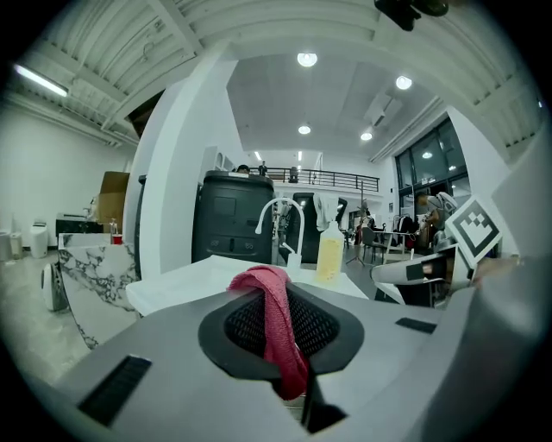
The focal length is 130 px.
**Question:** I'm wondering how far the surface at 324,130 is from the surface at 277,149. No need to be exact. Tell me briefly.
**Answer:** Close to 2.3 meters.

**Question:** Measure how much further back the surface at 283,150 is relative to the surface at 307,116. No need to be exact. Answer in a sentence.
**Answer:** It's 1.2 meters farther away.

**Question:** What is the depth value of the surface at 324,130? No need to be exact. Answer in a sentence.
**Answer:** It's about 4.9 meters away.

**Question:** Estimate the distance between the camera and the surface at 334,278. No need to be exact. Tell me briefly.
**Answer:** Looks like 0.5 meters.

**Question:** Is the surface at 277,149 nearer the camera than the surface at 195,296 is?
**Answer:** No.

**Question:** Give the depth of the surface at 262,103 relative to the camera. No need to be exact. Answer in a sentence.
**Answer:** It's about 3.7 meters away.

**Question:** How far would I have to move to get from the surface at 262,103 to the surface at 283,150 in a straight line? No need to be exact. Tell me briefly.
**Answer:** Straight line: 2.2 meters.

